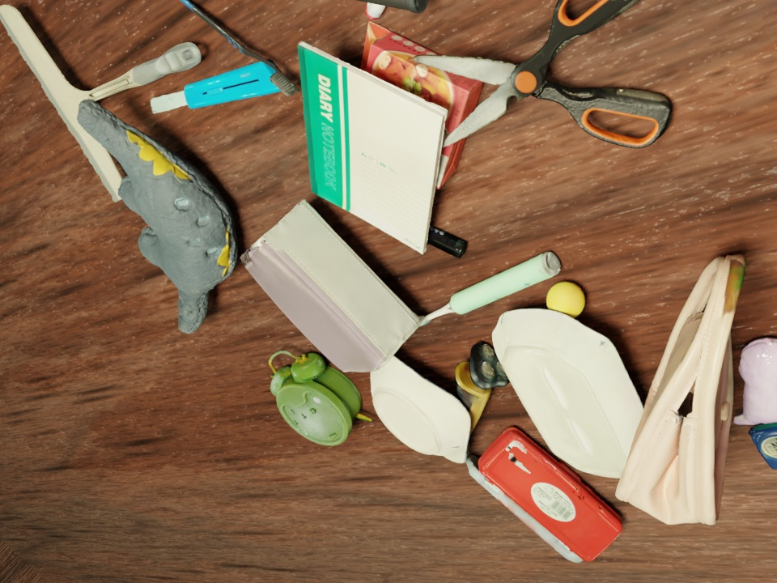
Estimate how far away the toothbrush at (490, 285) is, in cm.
83.5
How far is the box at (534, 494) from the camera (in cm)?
98.9
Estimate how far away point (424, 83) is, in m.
0.694
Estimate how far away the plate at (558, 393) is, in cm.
83.7
